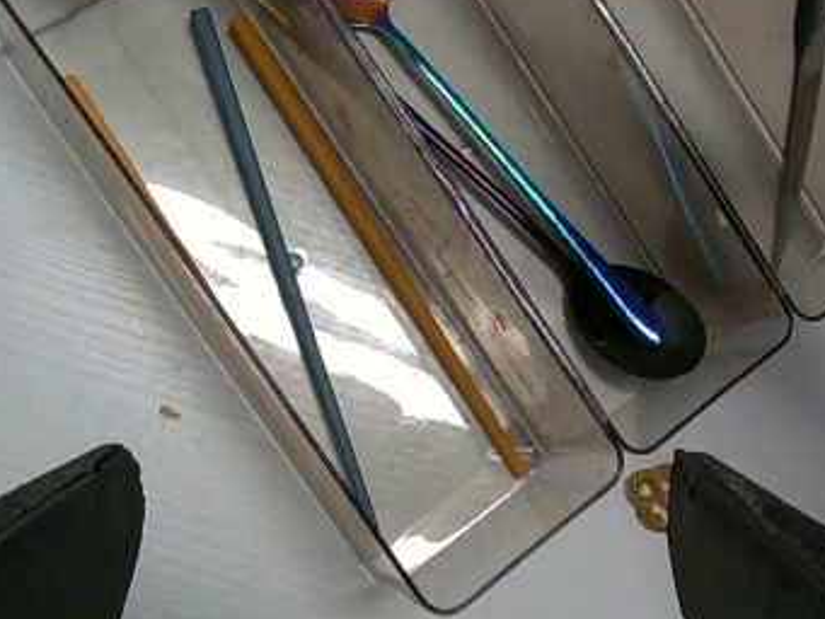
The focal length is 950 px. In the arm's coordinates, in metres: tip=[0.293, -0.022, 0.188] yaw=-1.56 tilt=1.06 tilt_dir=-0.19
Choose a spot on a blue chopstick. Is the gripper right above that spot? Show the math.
Blue chopstick: pixel (206, 42)
Spot straight below the gripper: (245, 485)
Gap right in the picture ≈ -0.018 m
Gap up in the picture ≈ 0.149 m
Picture right, in the arm's axes = (cos(yaw), sin(yaw)) = (cos(-1.56), sin(-1.56)) = (0.011, -1.000)
Picture up, in the arm's axes = (-sin(yaw), cos(yaw)) = (1.000, 0.011)
Move = gap right × picture right + gap up × picture up = -0.018 × (0.011, -1.000) + 0.149 × (1.000, 0.011) = (0.149, 0.020) m
Target = tip + move = (0.293, -0.022) + (0.149, 0.020) = (0.442, -0.002) m
Distance to move = √(0.149² + 0.020²) = 0.150 m
Lined up (within 0.02 m)? 0.150 ≥ 0.02, so no
